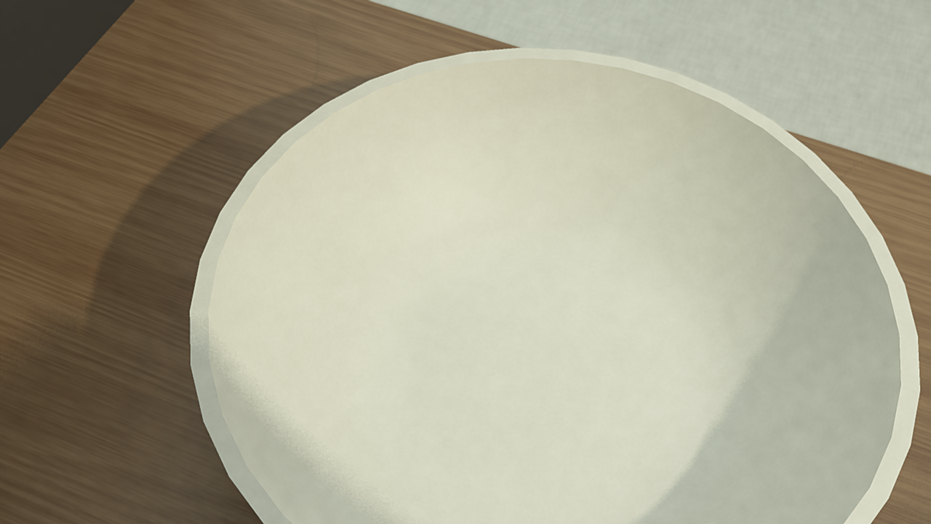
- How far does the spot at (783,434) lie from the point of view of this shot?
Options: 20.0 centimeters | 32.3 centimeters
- 20.0 centimeters
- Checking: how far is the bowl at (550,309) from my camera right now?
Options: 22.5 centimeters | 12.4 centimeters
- 22.5 centimeters
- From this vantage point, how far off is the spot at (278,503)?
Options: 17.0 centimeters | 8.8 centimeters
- 17.0 centimeters
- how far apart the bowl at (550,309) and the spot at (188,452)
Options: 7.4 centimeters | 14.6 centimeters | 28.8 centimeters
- 7.4 centimeters
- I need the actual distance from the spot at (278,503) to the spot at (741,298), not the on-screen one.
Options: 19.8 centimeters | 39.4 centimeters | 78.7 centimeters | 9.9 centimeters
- 9.9 centimeters
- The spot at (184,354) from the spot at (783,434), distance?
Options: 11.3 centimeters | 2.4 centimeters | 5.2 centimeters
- 11.3 centimeters
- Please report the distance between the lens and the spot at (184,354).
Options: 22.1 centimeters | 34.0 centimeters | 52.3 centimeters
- 22.1 centimeters
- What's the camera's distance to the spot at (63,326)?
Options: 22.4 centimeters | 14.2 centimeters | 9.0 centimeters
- 22.4 centimeters
